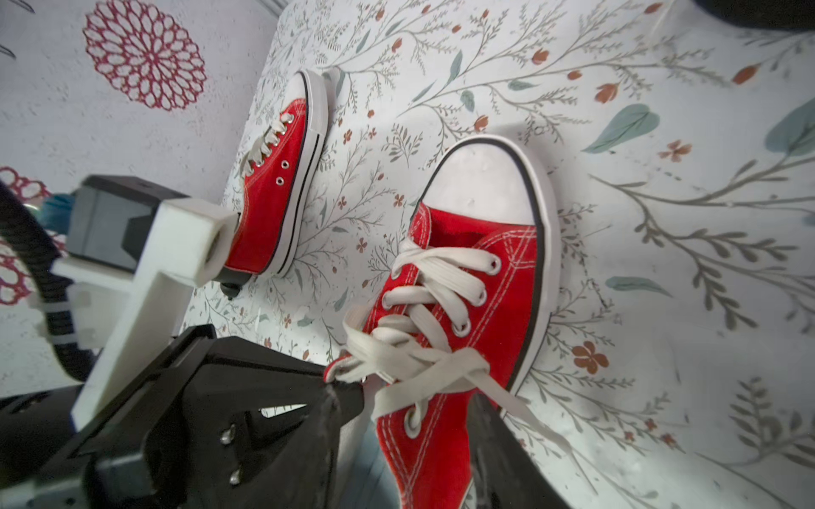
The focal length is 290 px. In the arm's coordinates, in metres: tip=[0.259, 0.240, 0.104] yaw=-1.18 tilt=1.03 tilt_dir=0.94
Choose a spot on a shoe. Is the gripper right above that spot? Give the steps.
Shoe: pixel (476, 283)
Where the gripper would land: (457, 402)
Offset right in the image ≈ 0.010 m
Offset up in the image ≈ 0.047 m
Image right, in the arm's axes = (cos(yaw), sin(yaw)) = (cos(-1.18), sin(-1.18)) = (0.381, -0.925)
Image up, in the arm's axes = (-sin(yaw), cos(yaw)) = (0.925, 0.381)
Move = offset right × image right + offset up × image up = 0.010 × (0.381, -0.925) + 0.047 × (0.925, 0.381) = (0.047, 0.009) m
New position = tip + move = (0.259, 0.240) + (0.047, 0.009) = (0.306, 0.249) m
Length of the move = √(0.047² + 0.009²) = 0.048 m
Lined up (within 0.02 m)? 0.048 ≥ 0.02, so no
